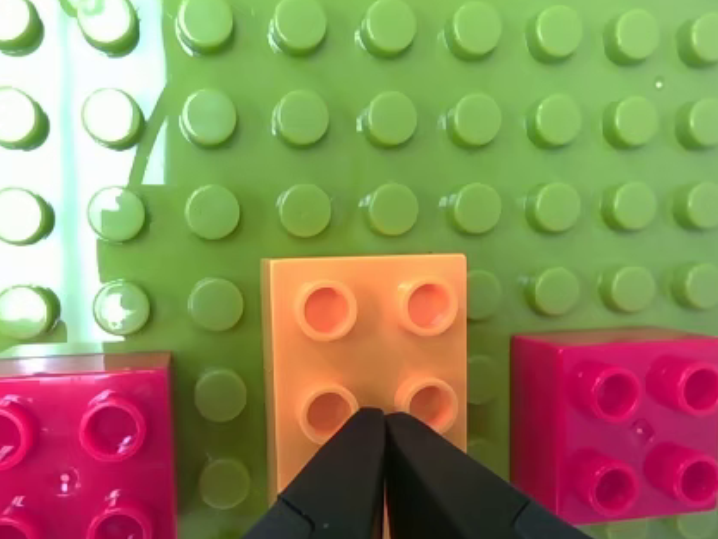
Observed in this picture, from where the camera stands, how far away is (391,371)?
0.111m

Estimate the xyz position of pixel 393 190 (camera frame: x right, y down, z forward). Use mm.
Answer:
(6, -14, 124)

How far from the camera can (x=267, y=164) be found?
0.398 feet

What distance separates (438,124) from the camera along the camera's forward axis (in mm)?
127

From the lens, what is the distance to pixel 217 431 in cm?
11.8

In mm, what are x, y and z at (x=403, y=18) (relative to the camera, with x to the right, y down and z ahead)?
(8, -44, 124)

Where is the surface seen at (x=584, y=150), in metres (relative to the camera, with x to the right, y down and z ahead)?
(0.043, -0.023, 0.135)

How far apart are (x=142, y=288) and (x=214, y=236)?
1.6cm

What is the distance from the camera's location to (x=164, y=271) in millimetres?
118

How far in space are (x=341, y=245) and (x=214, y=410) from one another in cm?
3.7

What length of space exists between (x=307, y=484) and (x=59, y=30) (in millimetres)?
86

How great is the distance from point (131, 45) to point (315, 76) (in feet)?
0.104

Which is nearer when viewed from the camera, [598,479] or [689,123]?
[598,479]

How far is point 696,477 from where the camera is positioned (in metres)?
0.115

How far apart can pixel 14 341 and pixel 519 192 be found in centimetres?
9.5

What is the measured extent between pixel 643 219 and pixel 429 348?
0.175ft

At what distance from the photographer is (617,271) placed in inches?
5.26

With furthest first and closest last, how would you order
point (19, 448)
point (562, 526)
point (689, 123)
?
point (689, 123)
point (19, 448)
point (562, 526)

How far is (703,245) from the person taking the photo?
0.141 metres

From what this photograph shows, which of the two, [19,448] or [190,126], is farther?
[190,126]

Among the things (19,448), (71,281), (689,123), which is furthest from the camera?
(689,123)

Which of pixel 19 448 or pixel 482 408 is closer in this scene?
pixel 19 448

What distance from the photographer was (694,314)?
139mm
